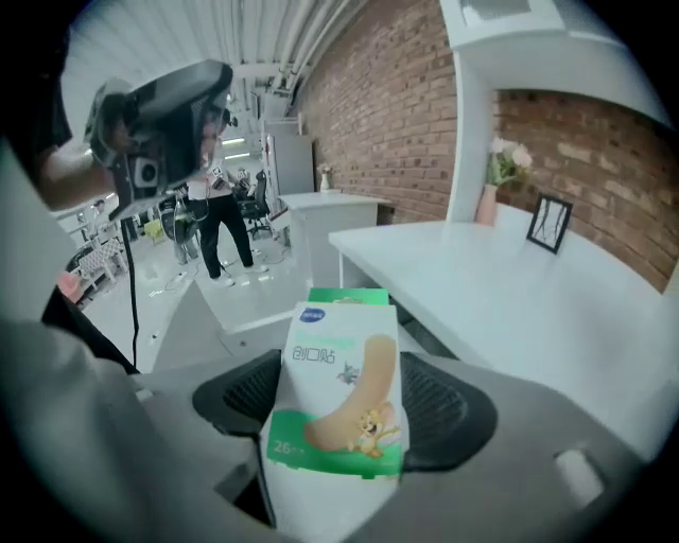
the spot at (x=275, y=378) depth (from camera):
77 millimetres.
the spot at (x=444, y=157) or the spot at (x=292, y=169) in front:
The spot at (x=444, y=157).
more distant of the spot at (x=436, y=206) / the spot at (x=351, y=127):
The spot at (x=351, y=127).
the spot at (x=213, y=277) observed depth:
1364 millimetres.
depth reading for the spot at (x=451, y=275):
163 millimetres.
